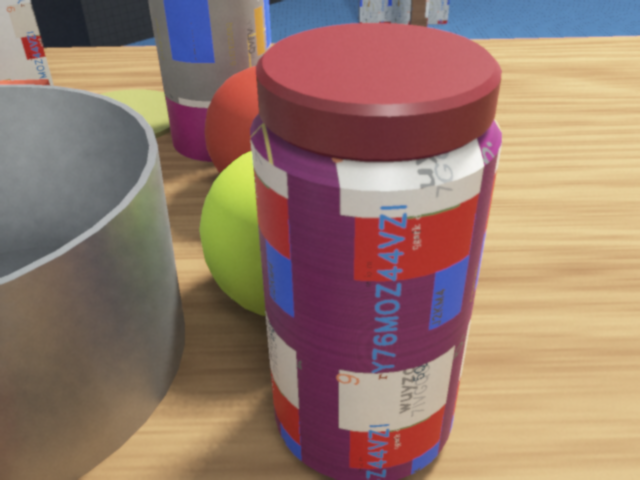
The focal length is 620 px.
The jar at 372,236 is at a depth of 15.7 cm.
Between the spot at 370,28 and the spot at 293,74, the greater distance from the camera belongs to the spot at 370,28.
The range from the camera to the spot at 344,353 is 18.3 cm.
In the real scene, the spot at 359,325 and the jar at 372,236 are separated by 3.1 cm, point to point.
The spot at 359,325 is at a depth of 17.5 cm.
